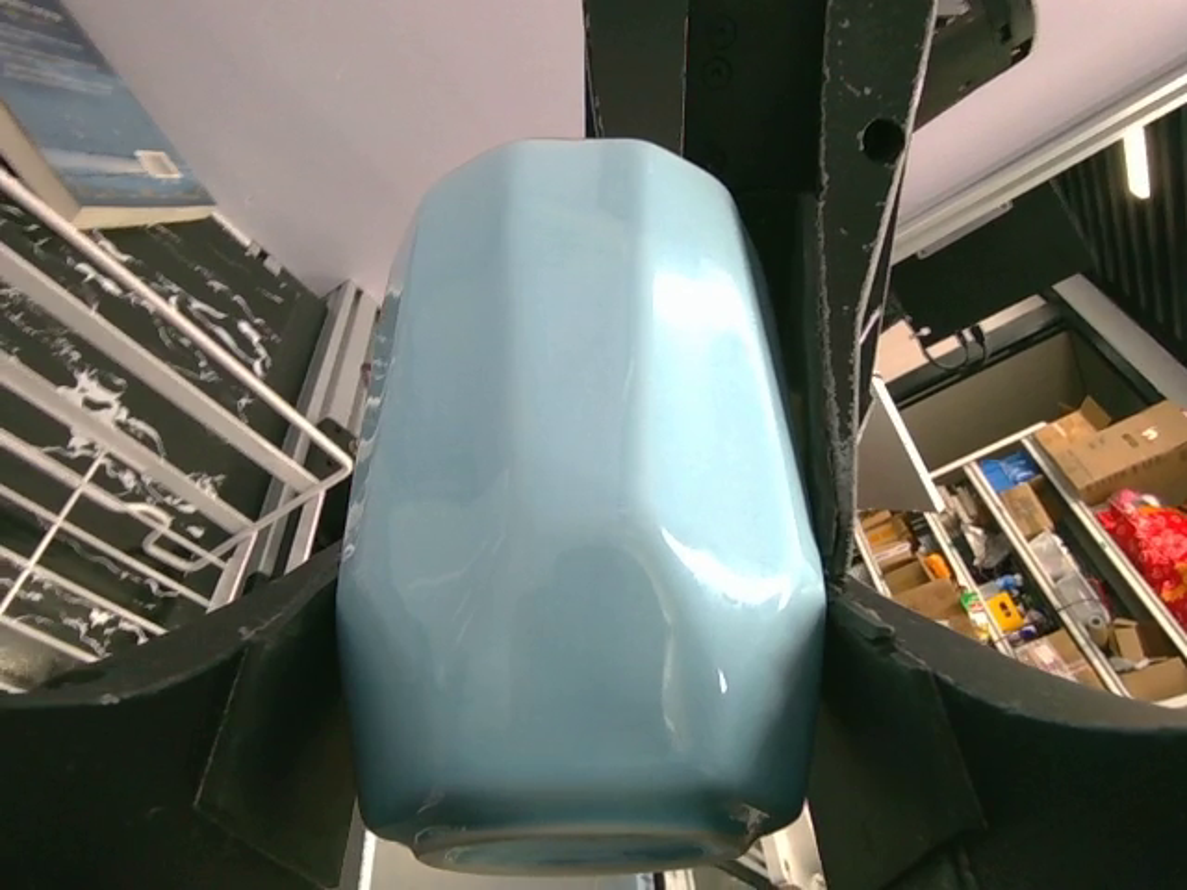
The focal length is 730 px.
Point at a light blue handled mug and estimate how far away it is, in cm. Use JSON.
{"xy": [583, 583], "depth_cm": 8.8}
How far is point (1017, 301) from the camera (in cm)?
88.4
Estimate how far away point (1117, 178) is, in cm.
368.8
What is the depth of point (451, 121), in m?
0.661
